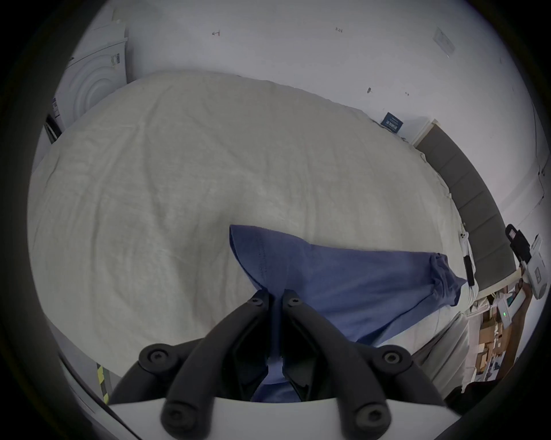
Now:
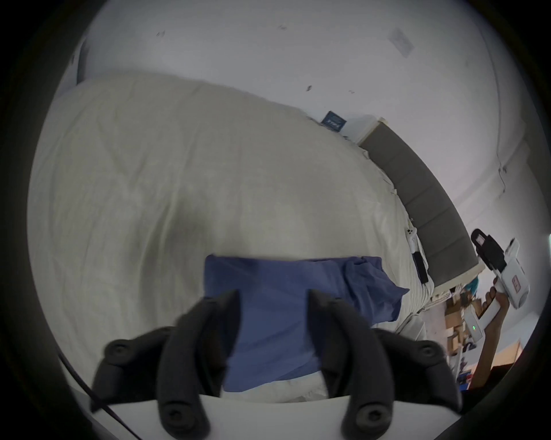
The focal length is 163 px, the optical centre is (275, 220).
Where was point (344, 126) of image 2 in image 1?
[401, 128]
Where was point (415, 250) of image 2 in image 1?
[466, 254]
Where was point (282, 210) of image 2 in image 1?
[381, 212]
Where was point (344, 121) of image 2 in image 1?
[401, 123]
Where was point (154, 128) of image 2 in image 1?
[259, 128]
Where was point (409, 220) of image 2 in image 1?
[462, 225]
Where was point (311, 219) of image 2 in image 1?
[399, 220]
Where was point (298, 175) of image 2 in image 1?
[384, 180]
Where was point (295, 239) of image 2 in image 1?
[392, 236]
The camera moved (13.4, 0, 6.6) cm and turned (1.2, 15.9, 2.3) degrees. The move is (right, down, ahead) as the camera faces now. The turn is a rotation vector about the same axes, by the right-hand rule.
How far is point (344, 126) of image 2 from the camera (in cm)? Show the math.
Same point in image 1: (401, 128)
Lens distortion: too large to triangulate
Estimated depth ≈ 106.0 cm
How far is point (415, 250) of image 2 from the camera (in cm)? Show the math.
Same point in image 1: (466, 254)
Lens distortion: too large to triangulate
Estimated depth ≈ 60.5 cm
